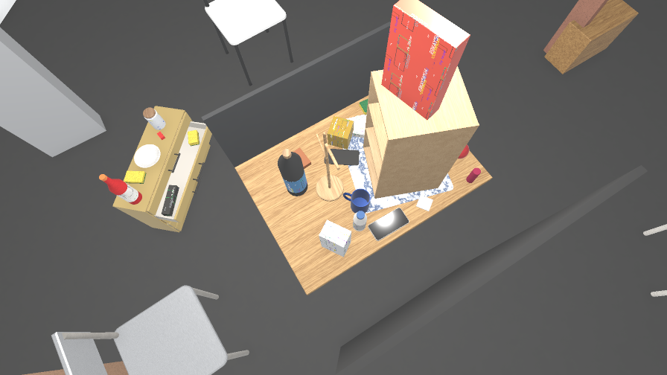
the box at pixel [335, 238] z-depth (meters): 1.27
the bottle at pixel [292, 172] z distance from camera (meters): 1.30
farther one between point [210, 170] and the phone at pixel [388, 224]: point [210, 170]
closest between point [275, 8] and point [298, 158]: point [298, 158]
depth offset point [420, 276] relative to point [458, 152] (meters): 1.07
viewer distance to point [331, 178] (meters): 1.53
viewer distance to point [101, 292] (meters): 2.29
